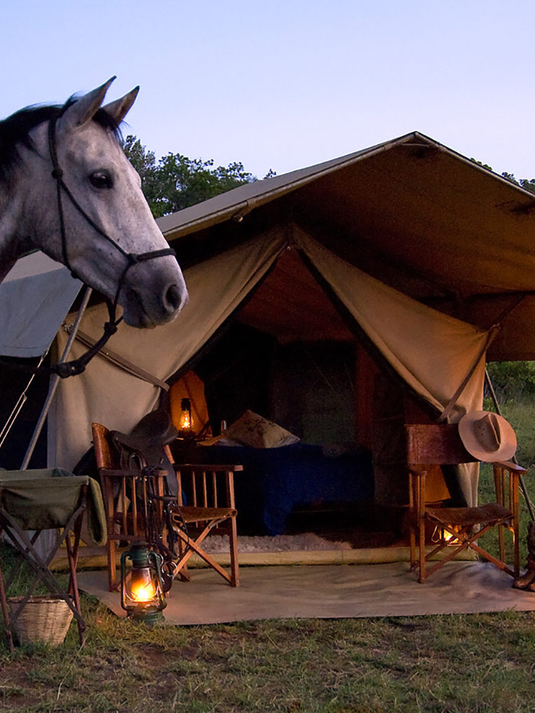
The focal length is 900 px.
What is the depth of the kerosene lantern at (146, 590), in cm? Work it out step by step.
Opposite edges: (144, 545), (144, 623)
True size ~ 38.9 cm
Size in pixels = 623 - 545 = 78 px
Distance = focal length * true size / size in pixels = 900 * 38.9 / 78 = 448.8 cm
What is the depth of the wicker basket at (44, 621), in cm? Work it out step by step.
Opposite edges: (10, 616), (73, 616)
True size ~ 28.2 cm
Size in pixels = 73 - 10 = 63 px
Distance = focal length * true size / size in pixels = 900 * 28.2 / 63 = 402.9 cm
